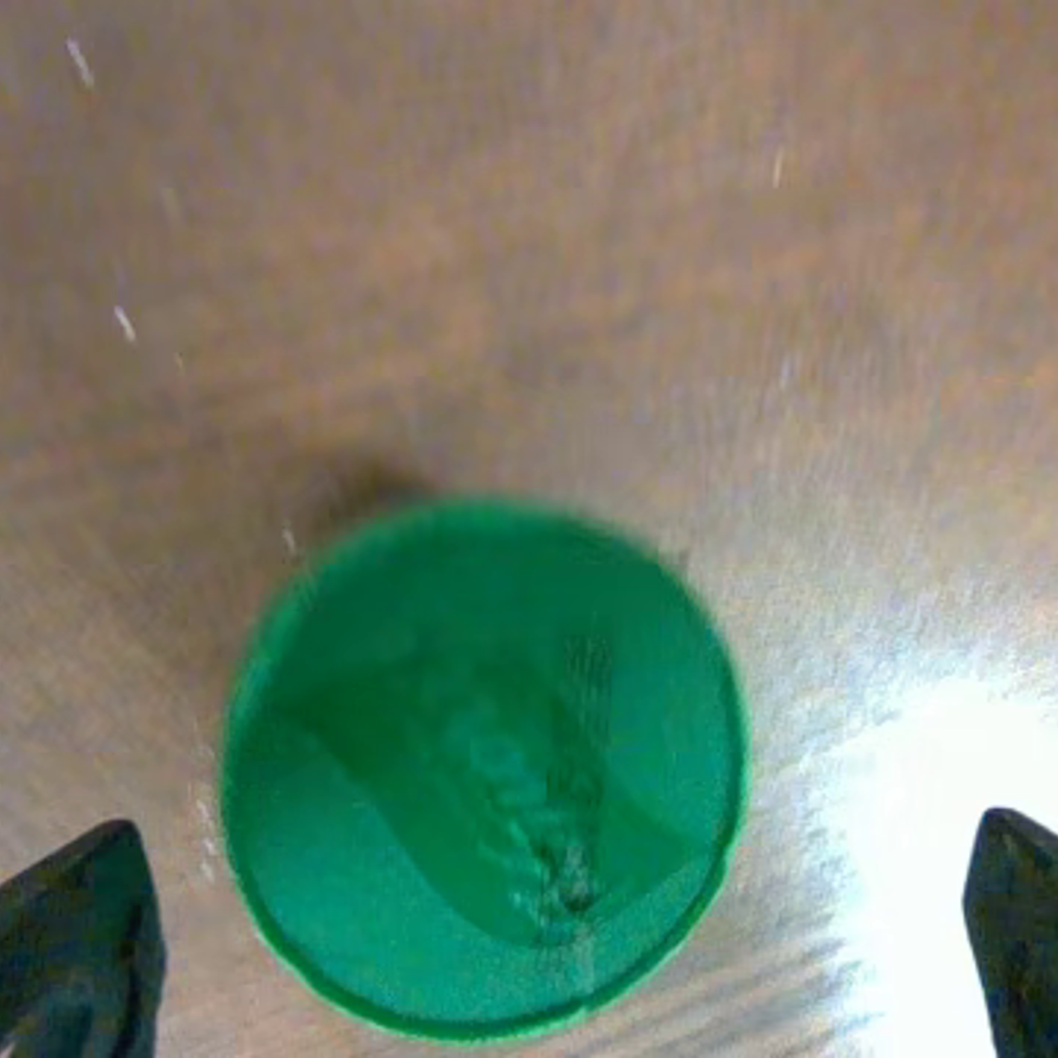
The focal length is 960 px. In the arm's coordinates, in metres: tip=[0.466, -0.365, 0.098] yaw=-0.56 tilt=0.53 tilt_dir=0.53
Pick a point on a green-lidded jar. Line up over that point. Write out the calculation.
Green-lidded jar: at (483, 783)
Going straight down, the gripper lands at: (504, 798)
Error right in the picture ≈ -0.002 m
Error up in the picture ≈ 0.002 m
Picture right, in the arm's axes = (cos(yaw), sin(yaw)) = (cos(-0.56), sin(-0.56)) = (0.847, -0.531)
Picture up, in the arm's axes = (-sin(yaw), cos(yaw)) = (0.531, 0.847)
Move = error right × picture right + error up × picture up = -0.002 × (0.847, -0.531) + 0.002 × (0.531, 0.847) = (-0.001, 0.003) m
New position = tip + move = (0.466, -0.365) + (-0.001, 0.003) = (0.465, -0.362) m
Distance to move = √((-0.001)² + 0.003²) = 0.003 m
Lined up to begin with (within 0.02 m)? 0.003 < 0.02, so yes
